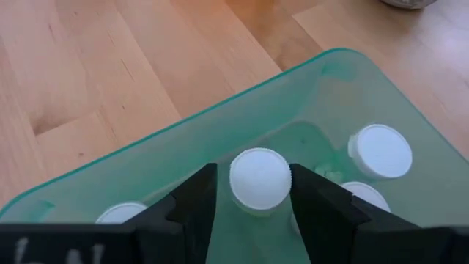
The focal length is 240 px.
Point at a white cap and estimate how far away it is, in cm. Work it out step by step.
Location: (379, 151)
Edges: (362, 128), (399, 176)
Apparent size = sqrt((399 - 362)^2 + (176 - 128)^2) = 61 px
Real size: about 2.6 cm
Depth = focal length * real size / apparent size = 240 * 2.6 / 61 = 10.2 cm
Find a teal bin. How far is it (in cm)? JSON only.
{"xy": [297, 116], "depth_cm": 18.8}
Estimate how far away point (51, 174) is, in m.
0.160
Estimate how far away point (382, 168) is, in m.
0.107
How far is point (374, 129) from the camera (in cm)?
11.4
